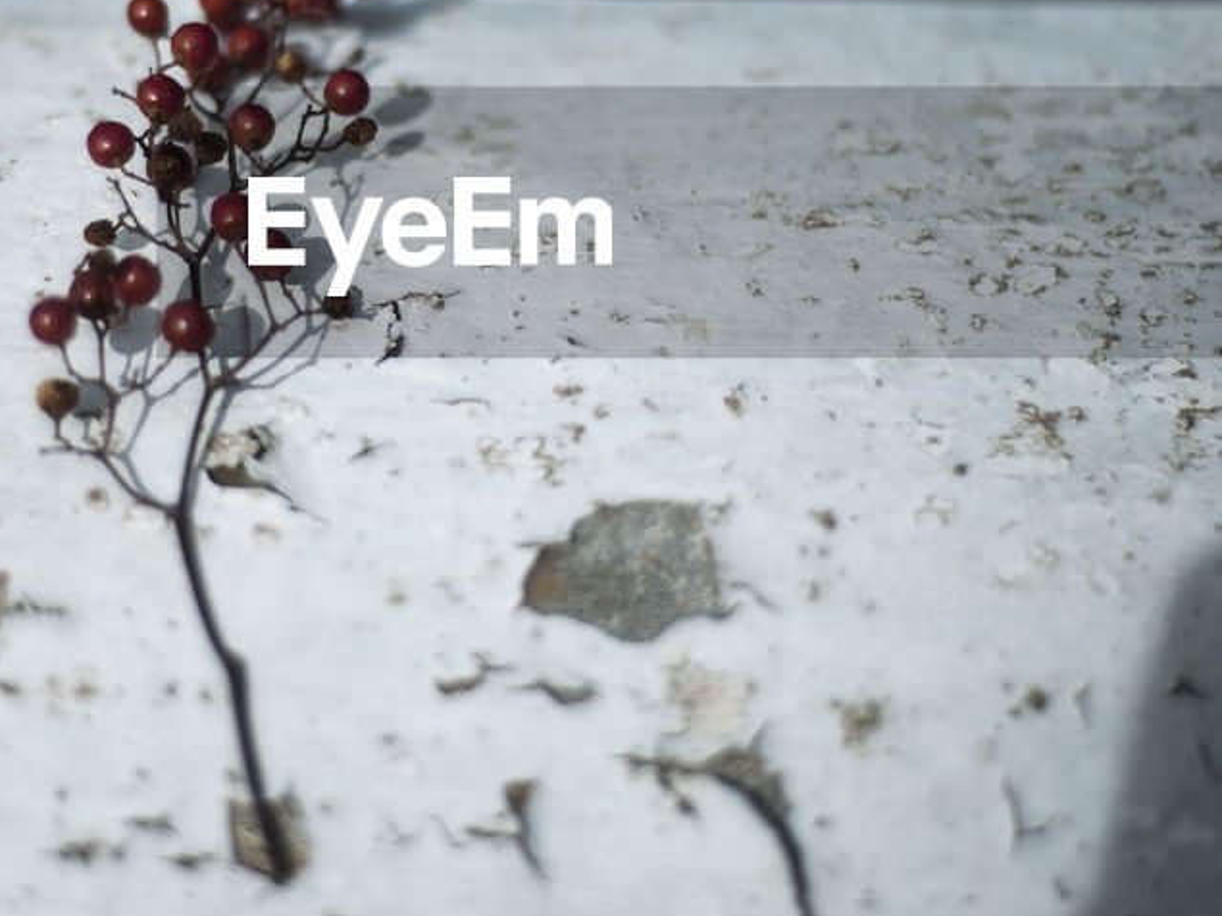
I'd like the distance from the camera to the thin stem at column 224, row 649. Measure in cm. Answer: It's about 25.7 cm away.
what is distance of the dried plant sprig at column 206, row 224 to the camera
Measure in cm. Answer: Around 29.7 cm.
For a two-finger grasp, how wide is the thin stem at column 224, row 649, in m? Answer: 0.002 m wide.
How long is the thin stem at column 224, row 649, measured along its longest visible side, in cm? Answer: I'd put the thin stem at column 224, row 649 at 5.6 cm.
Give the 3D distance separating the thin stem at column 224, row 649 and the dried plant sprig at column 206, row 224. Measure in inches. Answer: About 2.5 in apart.
